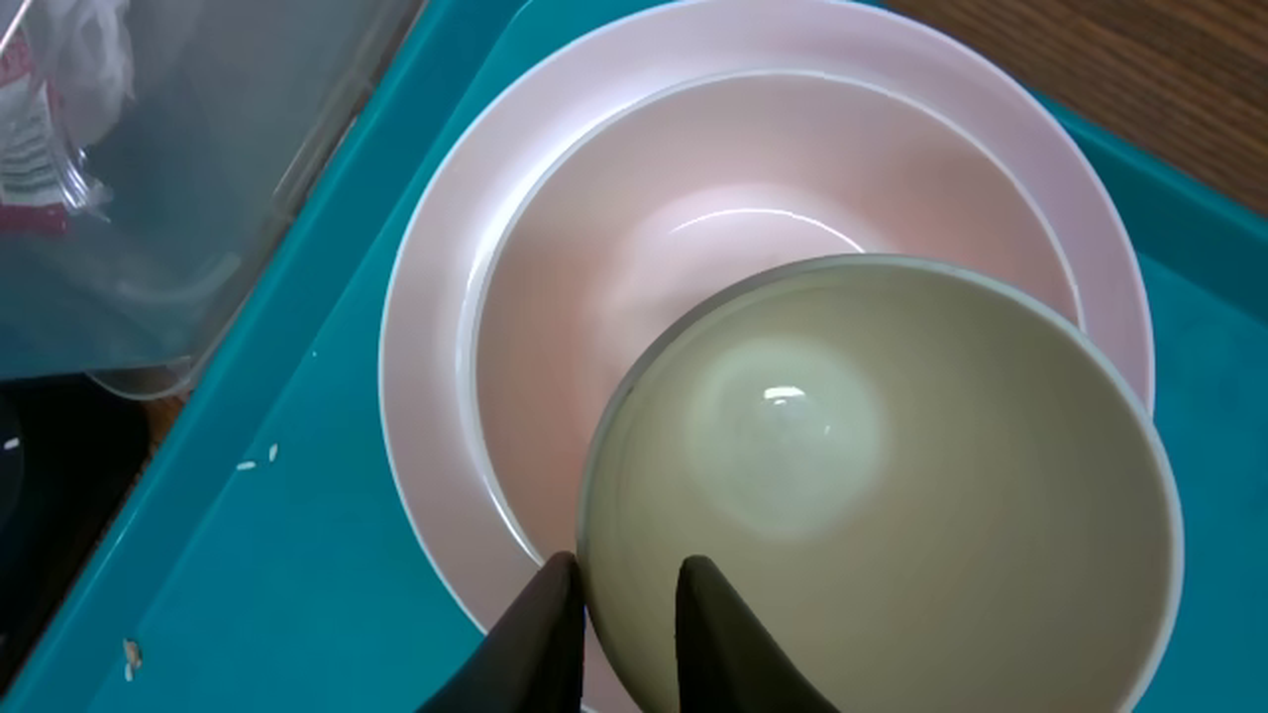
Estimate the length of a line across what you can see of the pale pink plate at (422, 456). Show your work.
Real size ≈ 17.7 cm
Opposite edges: (381, 379), (1078, 152)
Size in pixels = sqrt((1078 - 381)^2 + (379 - 152)^2) = 733 px
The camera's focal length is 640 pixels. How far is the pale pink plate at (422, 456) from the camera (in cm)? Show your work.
Depth = focal length * real size / size in pixels = 640 * 17.7 / 733 = 15.5 cm
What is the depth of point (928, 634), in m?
0.121
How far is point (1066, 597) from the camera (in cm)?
10.4
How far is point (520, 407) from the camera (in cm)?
17.3
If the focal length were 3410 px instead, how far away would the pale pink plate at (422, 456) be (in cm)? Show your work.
Depth = focal length * real size / size in pixels = 3410 * 17.7 / 733 = 82.3 cm
